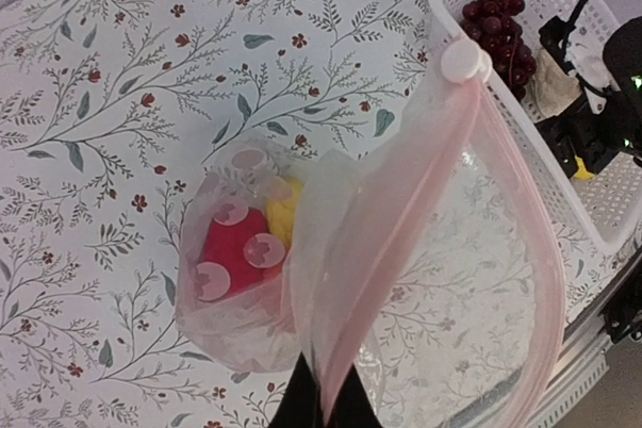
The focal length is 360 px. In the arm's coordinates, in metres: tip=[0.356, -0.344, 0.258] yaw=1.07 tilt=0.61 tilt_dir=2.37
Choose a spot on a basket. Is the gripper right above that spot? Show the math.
Basket: at (602, 207)
Going straight down, the gripper lands at: (281, 263)
Offset right in the image ≈ 0.374 m
Offset up in the image ≈ 0.037 m
Image right, in the arm's axes = (cos(yaw), sin(yaw)) = (cos(1.07), sin(1.07)) = (0.480, 0.877)
Image up, in the arm's axes = (-sin(yaw), cos(yaw)) = (-0.877, 0.480)
Move = offset right * image right + offset up * image up = 0.374 * (0.480, 0.877) + 0.037 * (-0.877, 0.480) = (0.147, 0.346) m
Target = tip + move = (0.356, -0.344) + (0.147, 0.346) = (0.503, 0.002) m
Length of the move = sqrt(0.147^2 + 0.346^2) = 0.376 m
Lined up (within 0.02 m)? 0.376 >= 0.02, so no
